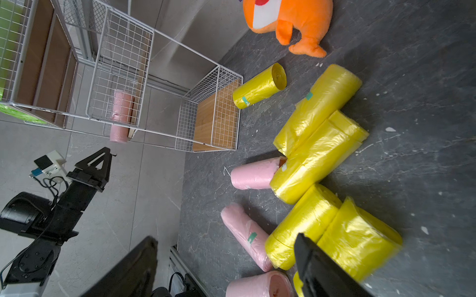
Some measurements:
Quick check: fingertips to the outermost pink roll @ (250, 235), along the approach axis, how far, in cm? Roughly is fine. Digits only. 15
For alignment with the outermost pink roll @ (250, 235), would you move the gripper left or right? right
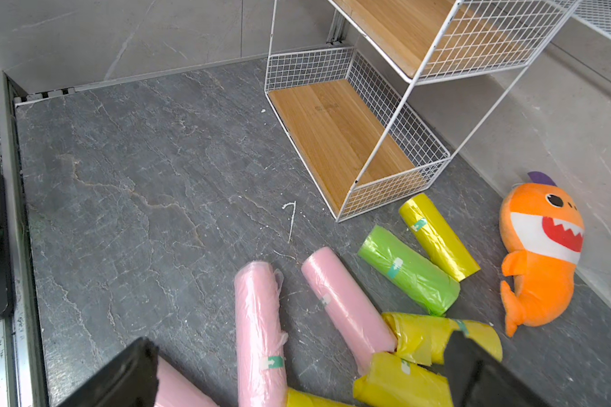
Quick check: fingertips to the pink roll @ (356, 318), along the approach axis, how far, in cm? Roughly is fine. Digits only. 19
For alignment with the green roll @ (425, 283), would you move the gripper left or right? right
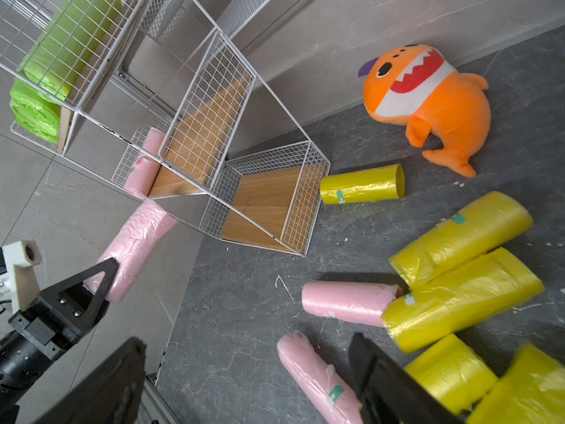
Quick check: fingertips to the outermost pink roll @ (317, 378), along the approach axis, how far, in cm? Roughly is fine. Digits only. 13
For alignment with the green roll @ (60, 53), would you move the gripper left or right? left
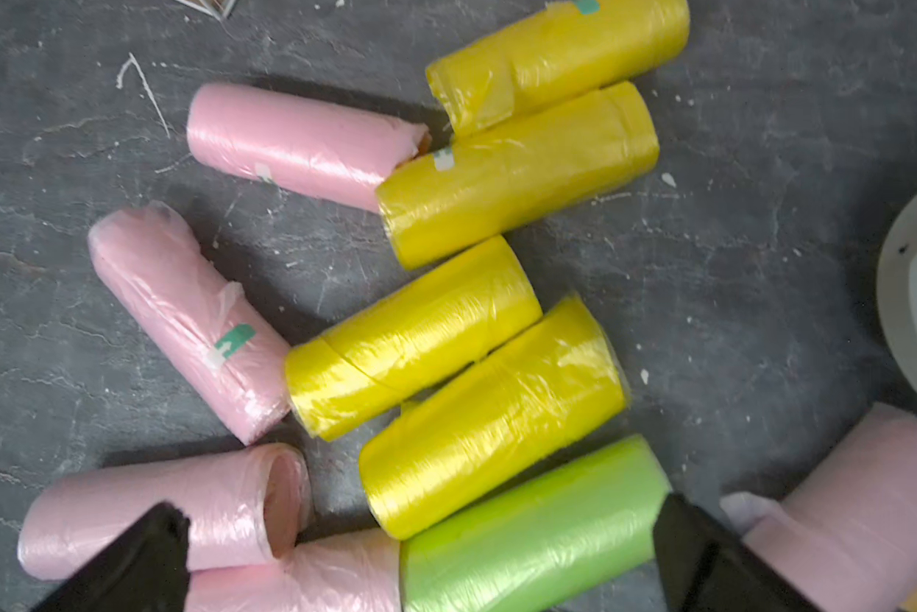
Quick check: fingertips to the pink roll @ (309, 145), along the approach axis, how far, in cm? Roughly is fine. Digits only. 20
For alignment with the pink roll @ (309, 145), would you move the gripper left or right? left
